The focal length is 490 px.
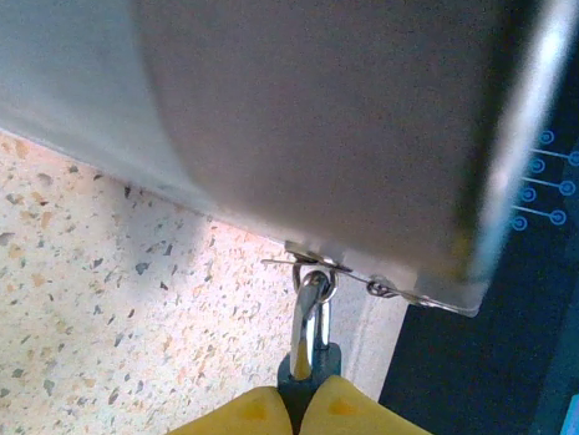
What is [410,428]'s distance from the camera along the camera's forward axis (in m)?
0.072

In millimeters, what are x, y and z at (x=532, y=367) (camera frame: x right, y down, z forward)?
(290, 178, 569)

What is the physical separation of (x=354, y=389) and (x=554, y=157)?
60.5 cm

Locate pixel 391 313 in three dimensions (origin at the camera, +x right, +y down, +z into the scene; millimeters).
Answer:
(100, 95, 474)

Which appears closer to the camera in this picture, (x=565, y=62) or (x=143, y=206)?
(x=143, y=206)

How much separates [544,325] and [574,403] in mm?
92

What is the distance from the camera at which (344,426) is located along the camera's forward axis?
0.072 meters

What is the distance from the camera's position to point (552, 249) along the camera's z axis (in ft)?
1.900

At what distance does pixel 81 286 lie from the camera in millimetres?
102

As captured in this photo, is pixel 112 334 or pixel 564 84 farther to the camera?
pixel 564 84

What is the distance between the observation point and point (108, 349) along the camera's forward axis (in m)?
0.115

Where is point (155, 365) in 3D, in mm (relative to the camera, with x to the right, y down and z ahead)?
(-38, 41, 134)

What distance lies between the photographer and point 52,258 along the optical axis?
93 millimetres

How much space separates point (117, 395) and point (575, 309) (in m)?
0.584

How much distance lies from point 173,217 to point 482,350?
0.563 m

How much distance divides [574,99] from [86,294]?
2.134 ft

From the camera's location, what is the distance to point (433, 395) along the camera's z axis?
60.4 cm

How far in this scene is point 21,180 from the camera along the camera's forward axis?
83 millimetres

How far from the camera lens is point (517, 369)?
1.882ft

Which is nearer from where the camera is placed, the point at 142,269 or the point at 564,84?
the point at 142,269

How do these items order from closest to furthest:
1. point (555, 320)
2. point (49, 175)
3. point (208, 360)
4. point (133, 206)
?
point (49, 175)
point (133, 206)
point (208, 360)
point (555, 320)

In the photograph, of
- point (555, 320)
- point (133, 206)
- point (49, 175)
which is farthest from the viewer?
point (555, 320)

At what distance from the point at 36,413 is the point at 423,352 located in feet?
1.899
